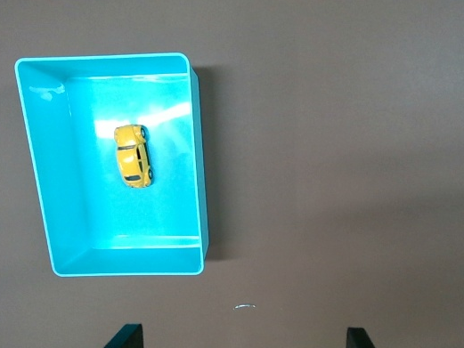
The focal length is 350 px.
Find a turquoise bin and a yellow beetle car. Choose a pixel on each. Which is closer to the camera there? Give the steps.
Turquoise bin: at (107, 228), depth ≈ 62.9 cm
Yellow beetle car: at (131, 136), depth ≈ 56.2 cm
Compare the depths: 56.2 < 62.9
Answer: yellow beetle car
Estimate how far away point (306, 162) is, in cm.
59.5
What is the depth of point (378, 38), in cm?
54.5
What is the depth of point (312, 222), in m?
0.621
